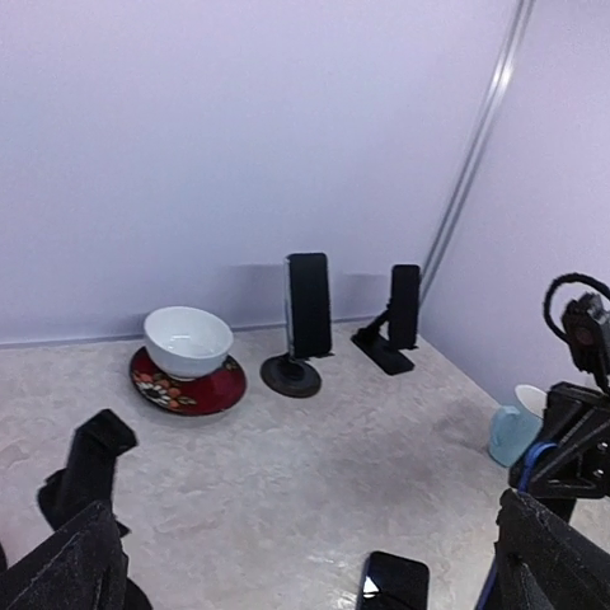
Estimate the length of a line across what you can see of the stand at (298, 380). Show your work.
True size ≈ 9.2 cm
Edge pixels: (263, 363), (318, 390)
Apparent size = √((318 - 263)² + (390 - 363)²) = 61 px
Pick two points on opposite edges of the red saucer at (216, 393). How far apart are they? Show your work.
True size ≈ 15.1 cm
Edge pixels: (131, 378), (245, 389)
Apparent size = √((245 - 131)² + (389 - 378)²) = 115 px
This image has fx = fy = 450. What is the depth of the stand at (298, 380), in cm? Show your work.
Distance from the camera = focal length · true size / apparent size = 450 · 9.2 / 61 = 67.9 cm
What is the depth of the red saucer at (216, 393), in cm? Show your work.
Distance from the camera = focal length · true size / apparent size = 450 · 15.1 / 115 = 59.1 cm
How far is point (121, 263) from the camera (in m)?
0.60
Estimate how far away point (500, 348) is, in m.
0.86
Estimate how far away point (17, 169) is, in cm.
45.4
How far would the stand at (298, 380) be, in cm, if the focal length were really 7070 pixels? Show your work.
Distance from the camera = focal length · true size / apparent size = 7070 · 9.2 / 61 = 1066.3 cm
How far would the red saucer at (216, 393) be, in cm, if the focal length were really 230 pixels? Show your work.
Distance from the camera = focal length · true size / apparent size = 230 · 15.1 / 115 = 30.2 cm
